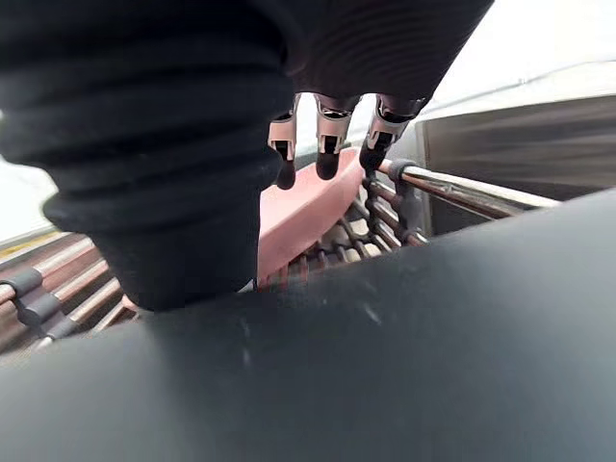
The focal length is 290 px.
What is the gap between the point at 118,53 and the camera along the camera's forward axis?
0.04m

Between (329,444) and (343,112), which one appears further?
(343,112)

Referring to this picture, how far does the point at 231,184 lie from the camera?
0.05 m

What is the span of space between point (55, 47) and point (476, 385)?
6.7 centimetres

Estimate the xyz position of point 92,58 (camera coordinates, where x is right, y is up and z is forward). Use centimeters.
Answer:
(-2.7, 2.4, 3.7)

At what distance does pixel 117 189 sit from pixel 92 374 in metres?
0.03

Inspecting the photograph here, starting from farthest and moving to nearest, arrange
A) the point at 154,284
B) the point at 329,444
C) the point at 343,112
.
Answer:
1. the point at 343,112
2. the point at 154,284
3. the point at 329,444

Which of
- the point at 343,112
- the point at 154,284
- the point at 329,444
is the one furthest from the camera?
the point at 343,112

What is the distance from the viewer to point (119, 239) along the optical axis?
0.05 m

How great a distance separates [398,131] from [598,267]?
0.11 metres

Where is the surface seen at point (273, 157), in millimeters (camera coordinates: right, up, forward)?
(-5, 17, 59)

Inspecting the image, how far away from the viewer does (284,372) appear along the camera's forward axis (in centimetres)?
4.2

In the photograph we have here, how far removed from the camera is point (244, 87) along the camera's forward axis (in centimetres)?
4.6

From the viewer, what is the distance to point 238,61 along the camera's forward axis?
0.04m

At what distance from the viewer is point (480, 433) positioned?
1.24 inches

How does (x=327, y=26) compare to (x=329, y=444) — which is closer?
(x=329, y=444)

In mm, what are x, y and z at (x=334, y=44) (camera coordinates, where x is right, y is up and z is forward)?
(8, 45, 66)

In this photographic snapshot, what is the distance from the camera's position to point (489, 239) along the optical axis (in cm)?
5.5

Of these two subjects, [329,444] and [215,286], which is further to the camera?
[215,286]

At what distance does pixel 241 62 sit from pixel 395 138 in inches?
4.69

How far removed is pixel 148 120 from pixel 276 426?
1.73 inches

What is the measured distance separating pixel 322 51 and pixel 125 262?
0.06 metres

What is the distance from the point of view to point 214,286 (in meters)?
0.06
